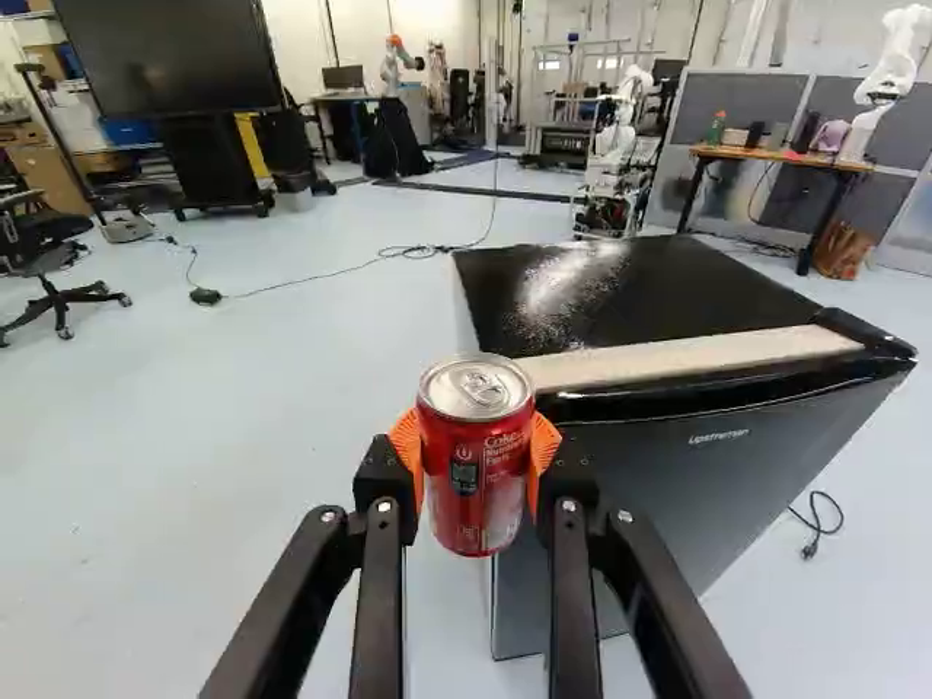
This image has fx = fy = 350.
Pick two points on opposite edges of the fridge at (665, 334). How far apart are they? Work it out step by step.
True size ≈ 51.0 cm
Edges: (572, 243), (813, 478)
Size in the image = √((813 - 572)² + (478 - 243)²) = 337 px
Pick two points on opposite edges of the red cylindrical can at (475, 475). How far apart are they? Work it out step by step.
True size ≈ 11.1 cm
Edges: (475, 356), (475, 555)
Size in the image = 555 - 356 = 199 px
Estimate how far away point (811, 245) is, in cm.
248.6
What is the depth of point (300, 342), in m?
1.765
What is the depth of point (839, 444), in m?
0.443
